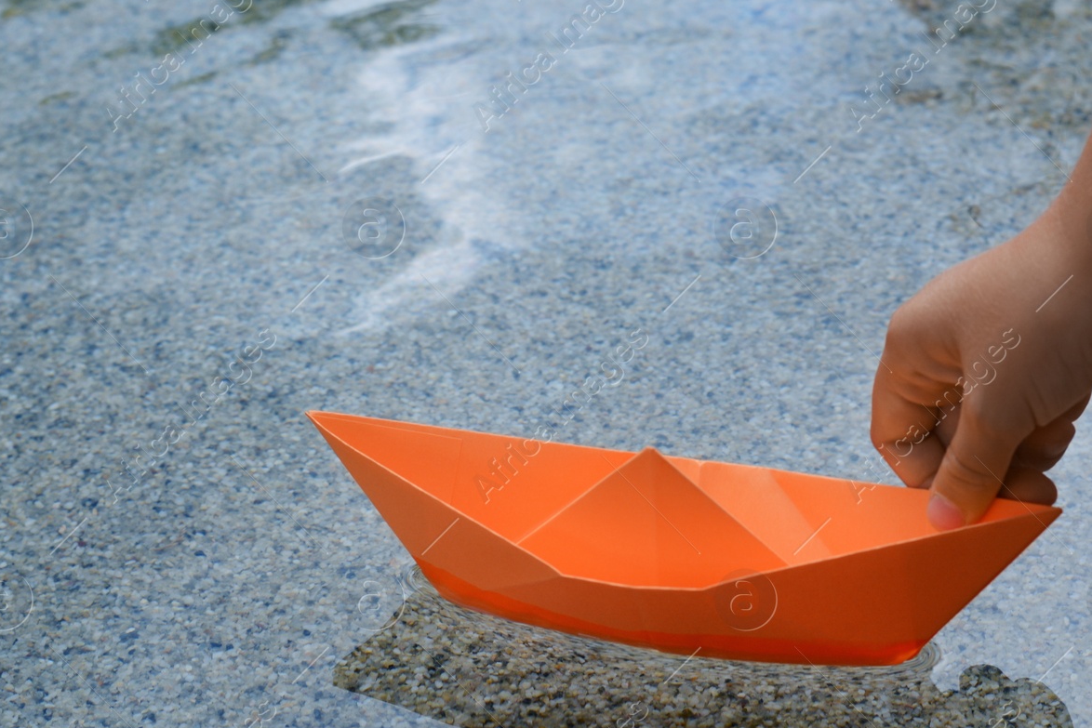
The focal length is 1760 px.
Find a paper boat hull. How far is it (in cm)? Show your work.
Location: (678, 543)
Edge pixels: (333, 448), (976, 590)
Size in pixels = sqrt((976 - 333)**2 + (590 - 448)**2) = 658 px
Real size ~ 18.0 cm
Distance = focal length * real size / size in pixels = 1760 * 18.0 / 658 = 48.1 cm
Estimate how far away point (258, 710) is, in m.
0.507
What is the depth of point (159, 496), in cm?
58.3
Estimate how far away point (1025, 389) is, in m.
0.418
